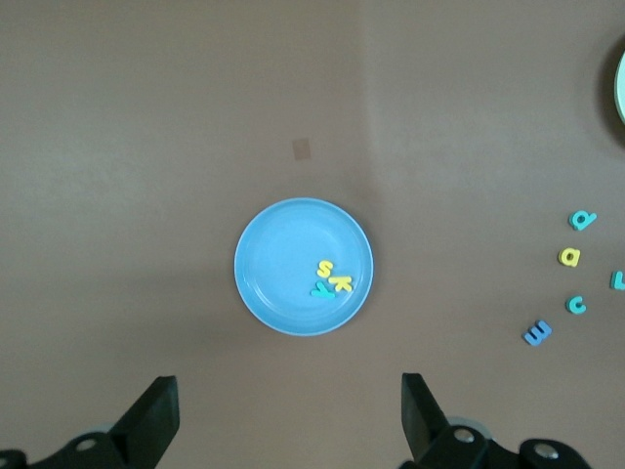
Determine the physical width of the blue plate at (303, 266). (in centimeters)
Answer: 19.8 cm
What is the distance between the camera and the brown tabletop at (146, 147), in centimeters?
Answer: 55.0 cm
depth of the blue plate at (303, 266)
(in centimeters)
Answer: 55.4 cm
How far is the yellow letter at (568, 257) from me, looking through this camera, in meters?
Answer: 0.545 m
